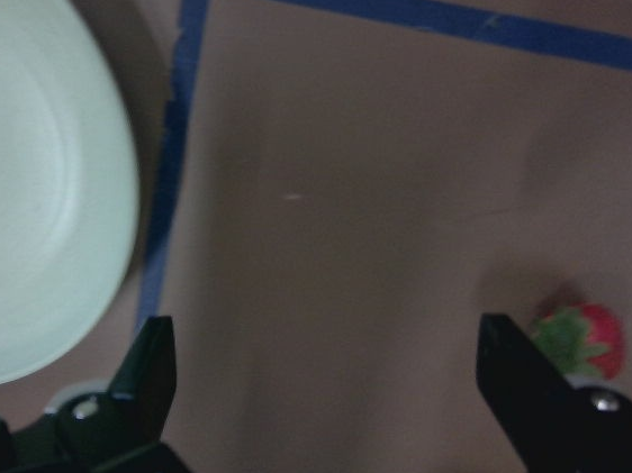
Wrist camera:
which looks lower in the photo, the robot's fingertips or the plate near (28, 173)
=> In the photo, the robot's fingertips appear lower than the plate near (28, 173).
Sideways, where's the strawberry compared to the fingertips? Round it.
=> The arm's lateral step to align the jaws with the strawberry is 0.09m right.
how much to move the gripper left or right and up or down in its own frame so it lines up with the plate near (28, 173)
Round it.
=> The alignment correction needed for the plate near (28, 173) in the gripper frame is 0.11m left and 0.04m up.
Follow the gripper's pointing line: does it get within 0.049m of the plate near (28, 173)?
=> No.
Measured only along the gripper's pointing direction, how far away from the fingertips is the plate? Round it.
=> To be level with the plate, the gripper must still advance 0.06m.
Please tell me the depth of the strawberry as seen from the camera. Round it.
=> Seen from the camera, the strawberry lies at a depth of 0.19m.
